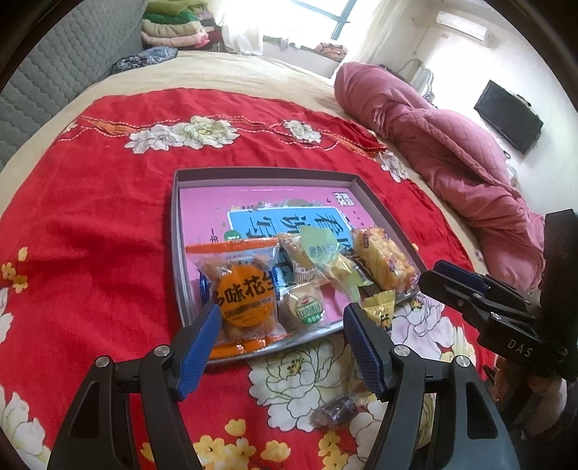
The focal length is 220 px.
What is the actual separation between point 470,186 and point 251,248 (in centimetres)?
70.5

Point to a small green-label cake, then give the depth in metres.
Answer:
[303, 307], 0.185 metres

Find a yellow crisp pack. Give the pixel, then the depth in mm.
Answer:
(382, 260), 229 mm

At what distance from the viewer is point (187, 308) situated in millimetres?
169

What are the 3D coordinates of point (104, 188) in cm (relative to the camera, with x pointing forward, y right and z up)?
(21.2, -23.5, 7.7)

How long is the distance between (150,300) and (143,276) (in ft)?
0.082

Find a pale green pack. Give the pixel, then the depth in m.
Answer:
(321, 253), 0.241 m

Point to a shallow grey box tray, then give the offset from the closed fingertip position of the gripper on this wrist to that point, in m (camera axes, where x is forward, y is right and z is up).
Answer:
(267, 173), offset (0.174, -0.024, 0.140)

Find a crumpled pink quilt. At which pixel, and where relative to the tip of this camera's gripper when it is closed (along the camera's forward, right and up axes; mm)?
[451, 152], offset (422, 572, 361)

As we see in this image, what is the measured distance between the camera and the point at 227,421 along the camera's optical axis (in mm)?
128

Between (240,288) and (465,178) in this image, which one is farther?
(465,178)

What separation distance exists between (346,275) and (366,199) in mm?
195

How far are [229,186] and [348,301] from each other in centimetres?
21.3

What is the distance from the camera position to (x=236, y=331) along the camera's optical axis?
14.3 cm

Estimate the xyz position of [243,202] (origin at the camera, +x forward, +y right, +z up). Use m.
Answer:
(0.283, -0.054, 0.059)

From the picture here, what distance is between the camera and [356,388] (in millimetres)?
168

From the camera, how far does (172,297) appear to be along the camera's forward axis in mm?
179

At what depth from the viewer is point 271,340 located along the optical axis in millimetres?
152

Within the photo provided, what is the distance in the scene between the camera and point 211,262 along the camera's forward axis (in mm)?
145

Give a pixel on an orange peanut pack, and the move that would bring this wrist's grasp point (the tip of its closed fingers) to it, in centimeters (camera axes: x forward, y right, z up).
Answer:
(242, 289), offset (1.6, -2.8, 0.7)

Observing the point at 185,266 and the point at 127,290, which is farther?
the point at 185,266

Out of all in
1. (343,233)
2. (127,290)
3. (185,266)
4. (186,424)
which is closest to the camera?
(186,424)

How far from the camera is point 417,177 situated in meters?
0.615
